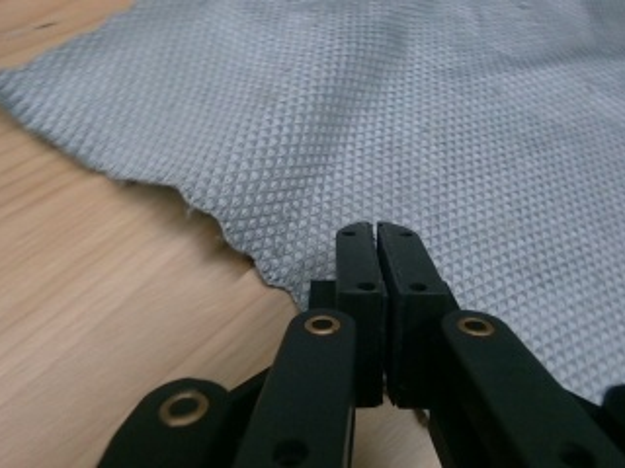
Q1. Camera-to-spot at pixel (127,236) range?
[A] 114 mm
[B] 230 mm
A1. A

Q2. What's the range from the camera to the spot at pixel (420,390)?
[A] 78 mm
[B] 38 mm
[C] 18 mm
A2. A

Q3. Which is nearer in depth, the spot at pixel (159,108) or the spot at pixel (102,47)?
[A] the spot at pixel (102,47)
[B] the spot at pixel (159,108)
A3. B

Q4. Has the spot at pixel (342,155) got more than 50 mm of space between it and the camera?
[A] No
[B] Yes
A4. B

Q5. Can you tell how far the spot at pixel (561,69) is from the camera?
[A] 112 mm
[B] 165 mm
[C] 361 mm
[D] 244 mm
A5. B

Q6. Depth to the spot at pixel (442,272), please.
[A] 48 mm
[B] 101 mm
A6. B

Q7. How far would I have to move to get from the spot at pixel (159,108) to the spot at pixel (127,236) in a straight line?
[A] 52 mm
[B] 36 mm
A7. B

